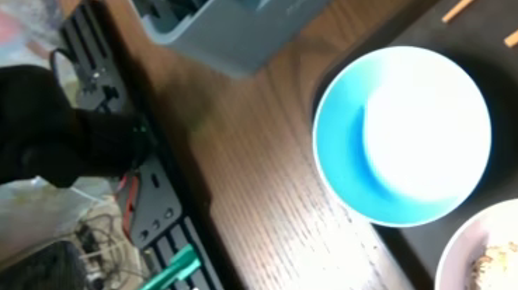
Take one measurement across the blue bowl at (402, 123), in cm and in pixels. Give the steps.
Actual size ≈ 12.1 cm
Opposite edges: (339, 198), (465, 73)
Size in the image = sqrt((465 - 339)^2 + (198 - 73)^2) = 177 px
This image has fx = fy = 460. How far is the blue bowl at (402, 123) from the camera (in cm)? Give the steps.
Distance = focal length * actual size / size in the image = 460 * 12.1 / 177 = 31.4 cm
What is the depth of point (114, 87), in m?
0.479
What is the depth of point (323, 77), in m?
0.389
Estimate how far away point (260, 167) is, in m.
0.407
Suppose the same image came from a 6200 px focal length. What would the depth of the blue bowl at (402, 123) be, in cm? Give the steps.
Distance = focal length * actual size / size in the image = 6200 * 12.1 / 177 = 423.8 cm
